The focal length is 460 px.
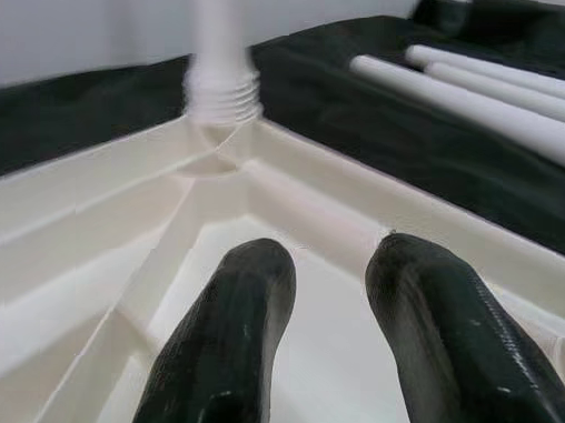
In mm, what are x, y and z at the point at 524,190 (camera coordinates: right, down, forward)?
(163, -14, 296)

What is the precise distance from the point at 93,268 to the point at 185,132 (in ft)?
0.39

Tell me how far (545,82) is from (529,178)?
0.567 ft

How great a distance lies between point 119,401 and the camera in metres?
0.16

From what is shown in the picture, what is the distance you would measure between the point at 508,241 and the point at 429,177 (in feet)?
0.30

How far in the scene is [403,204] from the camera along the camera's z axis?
256mm

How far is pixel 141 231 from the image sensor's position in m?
0.24

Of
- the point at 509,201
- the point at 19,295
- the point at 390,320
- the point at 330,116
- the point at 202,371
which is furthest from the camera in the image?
the point at 330,116

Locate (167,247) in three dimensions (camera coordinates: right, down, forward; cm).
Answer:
(-5.7, 1.8, 22.5)

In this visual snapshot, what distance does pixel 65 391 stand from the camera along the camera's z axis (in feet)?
0.52

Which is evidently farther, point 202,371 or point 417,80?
point 417,80

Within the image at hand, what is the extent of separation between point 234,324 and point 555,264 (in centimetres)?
19.5

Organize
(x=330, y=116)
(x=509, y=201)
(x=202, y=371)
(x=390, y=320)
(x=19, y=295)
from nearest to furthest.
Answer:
(x=202, y=371), (x=390, y=320), (x=19, y=295), (x=509, y=201), (x=330, y=116)

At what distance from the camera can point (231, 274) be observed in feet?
0.25

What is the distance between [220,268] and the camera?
8.2cm

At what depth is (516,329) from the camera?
2.44 inches

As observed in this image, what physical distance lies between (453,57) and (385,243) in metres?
0.47

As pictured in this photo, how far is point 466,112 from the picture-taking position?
38.8 centimetres

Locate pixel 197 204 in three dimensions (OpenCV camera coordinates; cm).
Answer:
(-4.7, -0.4, 25.3)

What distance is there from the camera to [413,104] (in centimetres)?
41.4

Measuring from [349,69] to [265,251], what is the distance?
0.43m

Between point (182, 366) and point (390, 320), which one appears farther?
point (390, 320)

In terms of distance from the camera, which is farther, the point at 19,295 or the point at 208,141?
the point at 208,141
